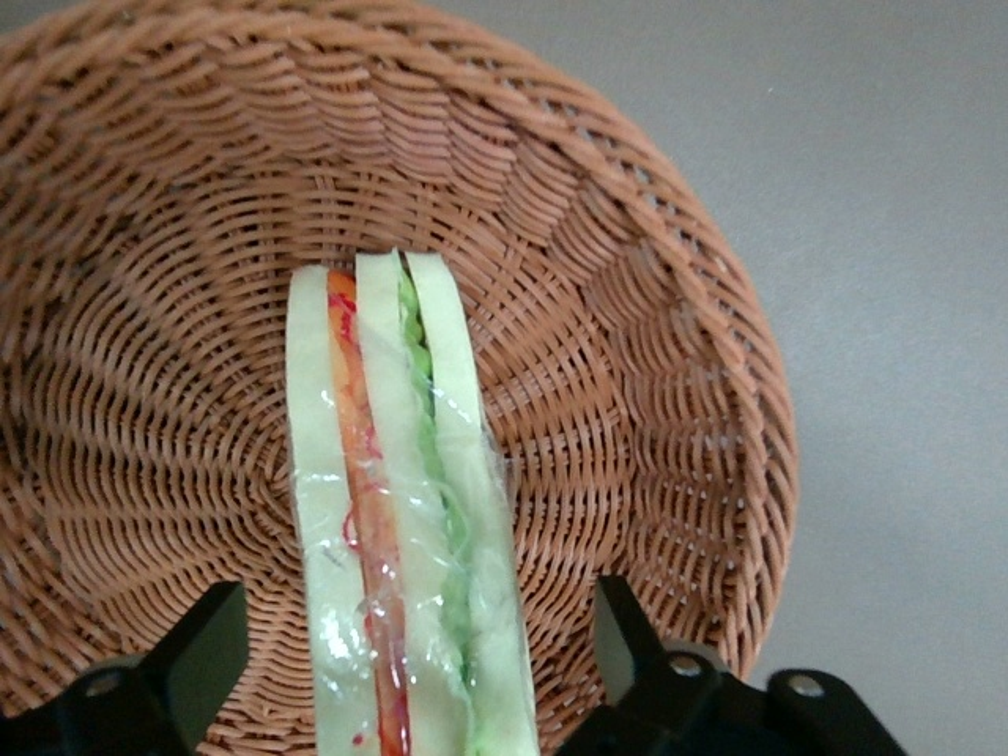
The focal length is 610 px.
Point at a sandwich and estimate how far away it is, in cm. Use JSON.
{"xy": [396, 522], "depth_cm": 13.8}
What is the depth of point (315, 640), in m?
0.129
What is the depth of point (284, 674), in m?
0.238
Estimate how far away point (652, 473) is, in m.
0.215
